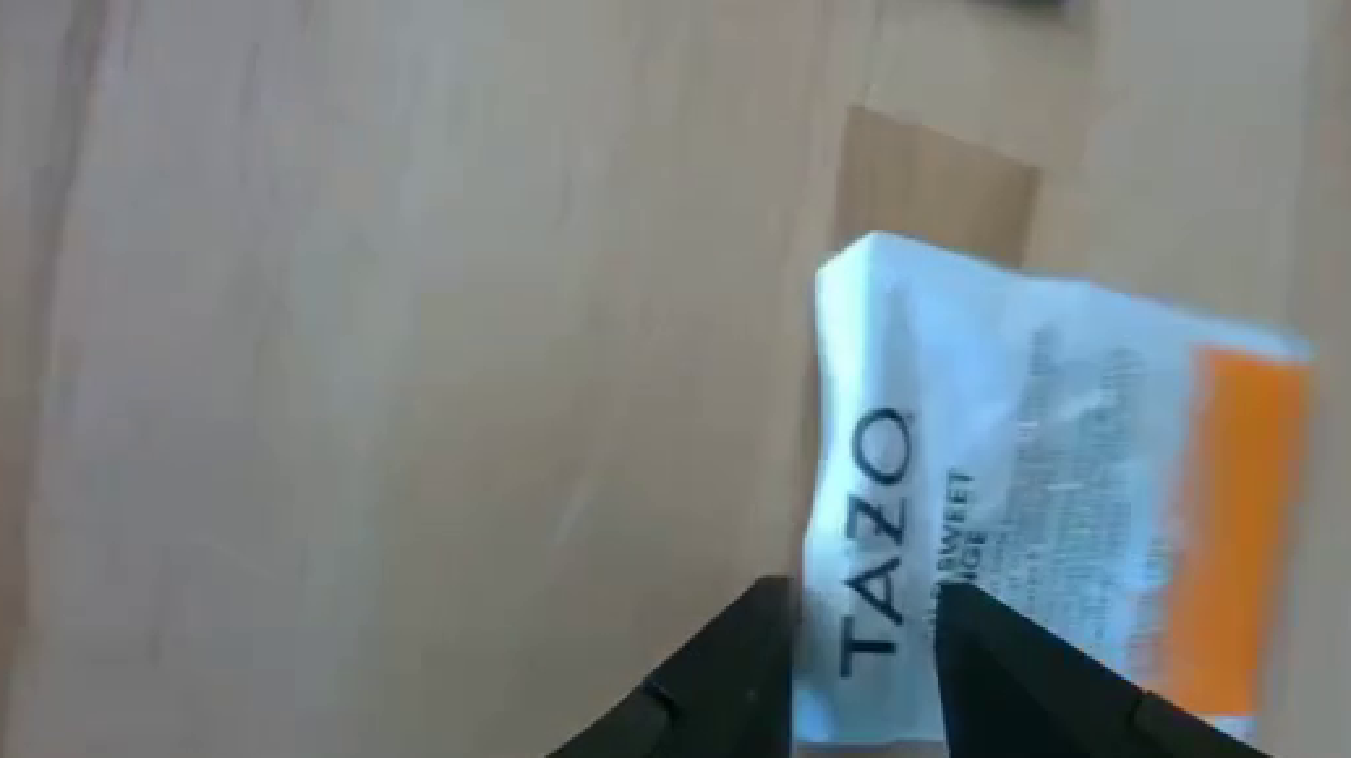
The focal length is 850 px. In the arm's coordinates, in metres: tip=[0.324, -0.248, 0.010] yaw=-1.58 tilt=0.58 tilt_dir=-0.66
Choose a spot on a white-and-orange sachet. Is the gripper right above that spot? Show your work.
White-and-orange sachet: pixel (1059, 510)
Spot straight below the gripper: (882, 625)
Offset right in the image ≈ 0.024 m
Offset up in the image ≈ 0.015 m
Image right, in the arm's axes = (cos(yaw), sin(yaw)) = (cos(-1.58), sin(-1.58)) = (-0.009, -1.000)
Image up, in the arm's axes = (-sin(yaw), cos(yaw)) = (1.000, -0.009)
Move = offset right × image right + offset up × image up = 0.024 × (-0.009, -1.000) + 0.015 × (1.000, -0.009) = (0.015, -0.024) m
New position = tip + move = (0.324, -0.248) + (0.015, -0.024) = (0.339, -0.272) m
Distance to move = √(0.015² + (-0.024)²) = 0.028 m
Lined up (within 0.02 m)? 0.028 ≥ 0.02, so no
